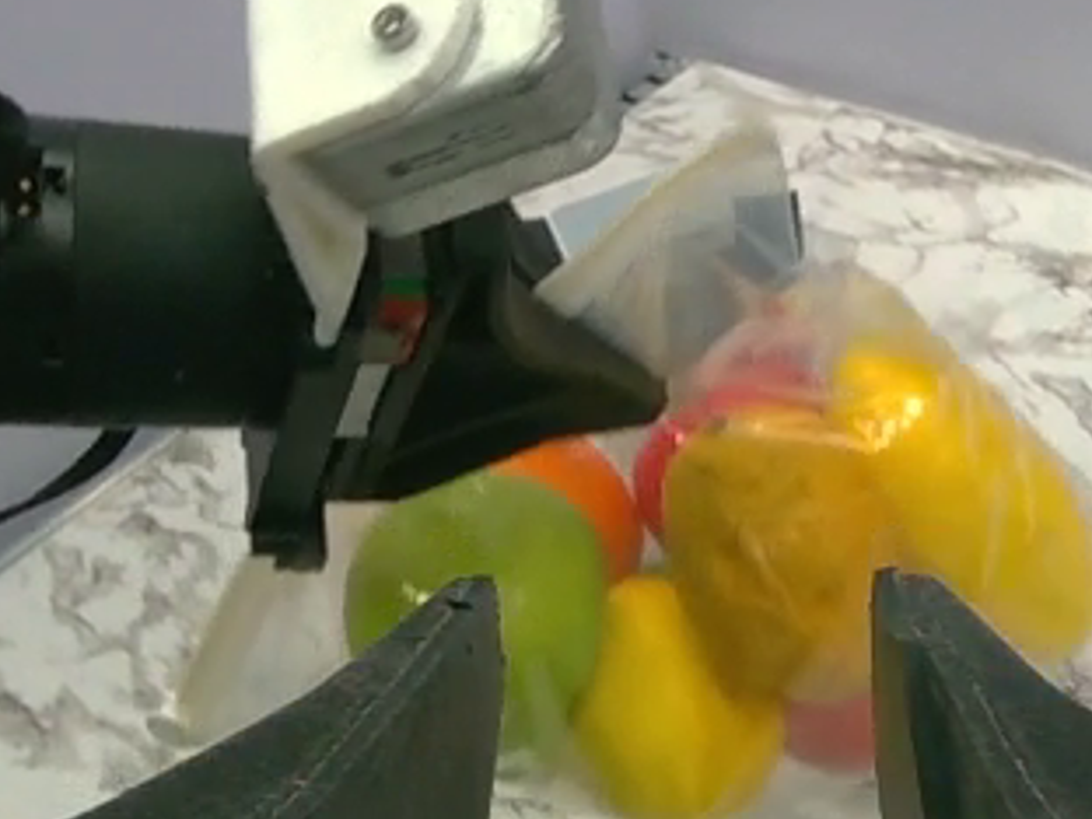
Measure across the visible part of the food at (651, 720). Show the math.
Actual size ≈ 4.4 cm
Endpoints: (588, 775), (710, 670)
Apparent size = √((710 − 588)² + (775 − 670)²) = 161 px
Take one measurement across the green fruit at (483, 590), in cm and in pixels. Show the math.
Actual size ≈ 6.9 cm
Endpoints: (374, 519), (594, 663)
Apparent size = √((594 − 374)² + (663 − 519)²) = 263 px
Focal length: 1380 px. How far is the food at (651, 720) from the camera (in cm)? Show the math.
Depth = focal length × actual size ÷ apparent size = 1380 × 4.4 ÷ 161 = 37.7 cm
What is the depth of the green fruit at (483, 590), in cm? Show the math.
Depth = focal length × actual size ÷ apparent size = 1380 × 6.9 ÷ 263 = 36.2 cm
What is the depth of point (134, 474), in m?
0.810
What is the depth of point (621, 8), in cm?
104.8
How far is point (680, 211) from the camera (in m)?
0.317
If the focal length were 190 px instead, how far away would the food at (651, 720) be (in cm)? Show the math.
Depth = focal length × actual size ÷ apparent size = 190 × 4.4 ÷ 161 = 5.2 cm
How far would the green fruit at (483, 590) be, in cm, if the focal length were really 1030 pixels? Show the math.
Depth = focal length × actual size ÷ apparent size = 1030 × 6.9 ÷ 263 = 27.0 cm
